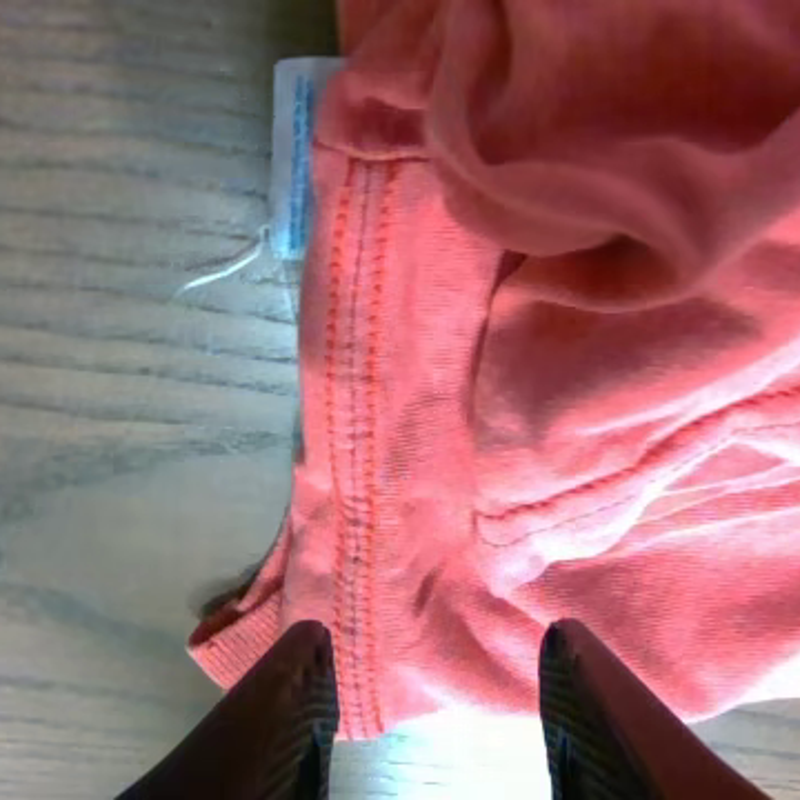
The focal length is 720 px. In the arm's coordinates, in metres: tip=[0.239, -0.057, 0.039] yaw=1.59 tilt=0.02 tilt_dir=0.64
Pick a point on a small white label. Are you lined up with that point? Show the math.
Small white label: pixel (303, 74)
Going straight down, the gripper lands at: (432, 488)
Gap right in the picture ≈ -0.020 m
Gap up in the picture ≈ 0.068 m
Picture right, in the arm's axes = (cos(yaw), sin(yaw)) = (cos(1.59), sin(1.59)) = (-0.019, 1.000)
Picture up, in the arm's axes = (-sin(yaw), cos(yaw)) = (-1.000, -0.019)
Move = gap right × picture right + gap up × picture up = -0.020 × (-0.019, 1.000) + 0.068 × (-1.000, -0.019) = (-0.068, -0.021) m
Goal = tip + move = (0.239, -0.057) + (-0.068, -0.021) = (0.171, -0.078) m
Length of the move = √((-0.068)² + (-0.021)²) = 0.071 m
Lined up (within 0.02 m)? 0.071 ≥ 0.02, so no
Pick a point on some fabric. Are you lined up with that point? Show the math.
Fabric: pixel (723, 312)
Going straight down, the gripper lands at: (432, 488)
Gap right in the picture ≈ 0.041 m
Gap up in the picture ≈ 0.038 m
Picture right, in the arm's axes = (cos(yaw), sin(yaw)) = (cos(1.59), sin(1.59)) = (-0.019, 1.000)
Picture up, in the arm's axes = (-sin(yaw), cos(yaw)) = (-1.000, -0.019)
Move = gap right × picture right + gap up × picture up = 0.041 × (-0.019, 1.000) + 0.038 × (-1.000, -0.019) = (-0.039, 0.040) m
Goal = tip + move = (0.239, -0.057) + (-0.039, 0.040) = (0.200, -0.017) m
Length of the move = √((-0.039)² + 0.040²) = 0.056 m
Lined up (within 0.02 m)? 0.056 ≥ 0.02, so no
